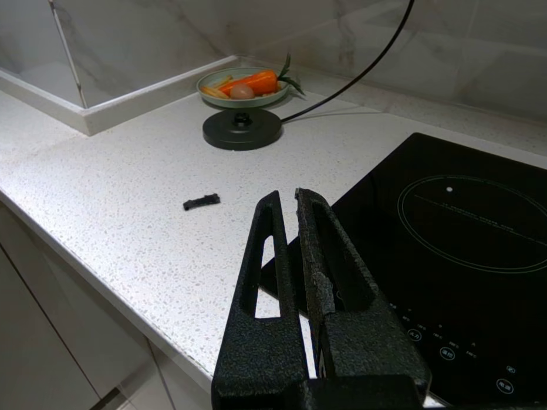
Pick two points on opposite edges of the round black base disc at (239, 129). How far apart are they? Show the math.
Actual size ≈ 13.7 cm
Opposite edges: (203, 129), (281, 129)
Apparent size = 281 - 203 = 78 px
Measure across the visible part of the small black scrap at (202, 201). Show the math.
Actual size ≈ 5.0 cm
Opposite edges: (183, 206), (219, 198)
Apparent size = √((219 - 183)² + (206 - 198)²) = 37 px
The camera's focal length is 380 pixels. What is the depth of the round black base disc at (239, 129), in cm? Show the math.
Distance = focal length × actual size / apparent size = 380 × 13.7 / 78 = 66.7 cm
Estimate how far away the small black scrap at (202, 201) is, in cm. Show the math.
Distance = focal length × actual size / apparent size = 380 × 5.0 / 37 = 51.4 cm
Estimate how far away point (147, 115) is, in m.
0.74
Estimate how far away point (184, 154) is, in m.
0.62
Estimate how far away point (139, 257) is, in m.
0.44
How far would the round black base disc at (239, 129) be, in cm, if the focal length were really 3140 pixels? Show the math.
Distance = focal length × actual size / apparent size = 3140 × 13.7 / 78 = 551.5 cm
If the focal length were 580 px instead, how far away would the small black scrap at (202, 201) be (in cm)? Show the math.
Distance = focal length × actual size / apparent size = 580 × 5.0 / 37 = 78.4 cm
